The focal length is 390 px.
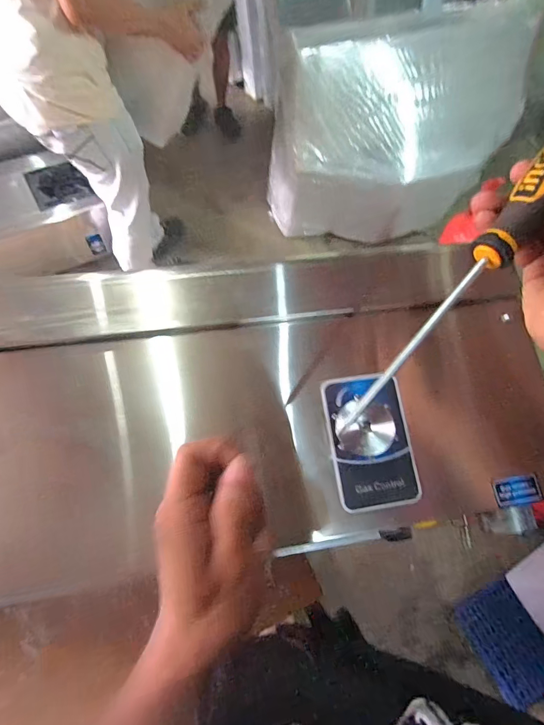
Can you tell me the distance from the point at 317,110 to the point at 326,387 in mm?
1715

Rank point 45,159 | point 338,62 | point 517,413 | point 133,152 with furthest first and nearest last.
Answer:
point 45,159
point 338,62
point 133,152
point 517,413

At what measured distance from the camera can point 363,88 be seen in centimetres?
168.6

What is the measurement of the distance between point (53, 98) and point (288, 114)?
3.205ft

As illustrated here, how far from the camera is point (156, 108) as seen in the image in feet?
4.78

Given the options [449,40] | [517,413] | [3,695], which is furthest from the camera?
[449,40]

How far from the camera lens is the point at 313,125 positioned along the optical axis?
1753 millimetres

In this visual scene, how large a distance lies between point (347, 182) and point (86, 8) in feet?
3.85

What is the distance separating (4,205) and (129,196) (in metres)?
1.01

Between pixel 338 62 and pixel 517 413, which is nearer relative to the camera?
pixel 517 413

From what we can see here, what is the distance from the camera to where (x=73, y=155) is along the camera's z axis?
1.31 metres

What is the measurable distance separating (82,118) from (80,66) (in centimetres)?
12.6

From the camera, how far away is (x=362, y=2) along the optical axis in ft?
7.10

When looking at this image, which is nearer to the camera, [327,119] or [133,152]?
[133,152]

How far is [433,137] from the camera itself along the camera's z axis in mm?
1920

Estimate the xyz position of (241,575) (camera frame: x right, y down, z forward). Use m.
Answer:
(-0.017, 0.118, 0.214)

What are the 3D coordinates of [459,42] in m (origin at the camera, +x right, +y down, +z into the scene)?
(0.864, -1.461, 1.857)

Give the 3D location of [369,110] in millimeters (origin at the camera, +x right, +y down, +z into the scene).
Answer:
(420, -1068, 1725)

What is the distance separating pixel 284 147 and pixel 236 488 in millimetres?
1976

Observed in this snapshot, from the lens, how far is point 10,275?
81.39 inches

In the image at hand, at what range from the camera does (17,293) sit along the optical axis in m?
2.11

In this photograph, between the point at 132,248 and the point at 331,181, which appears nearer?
the point at 132,248

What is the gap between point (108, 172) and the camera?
1.38 meters
